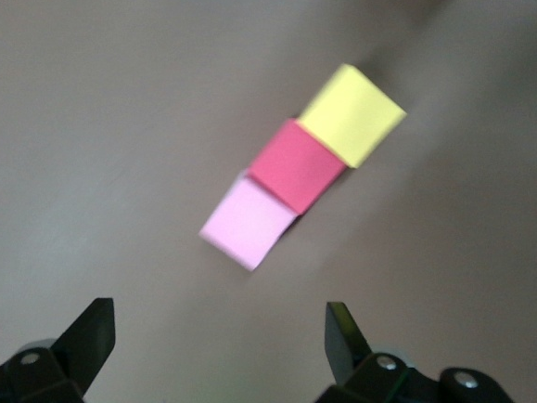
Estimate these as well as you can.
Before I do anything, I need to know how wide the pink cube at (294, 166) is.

0.062 m

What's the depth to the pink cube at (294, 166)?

0.308 m

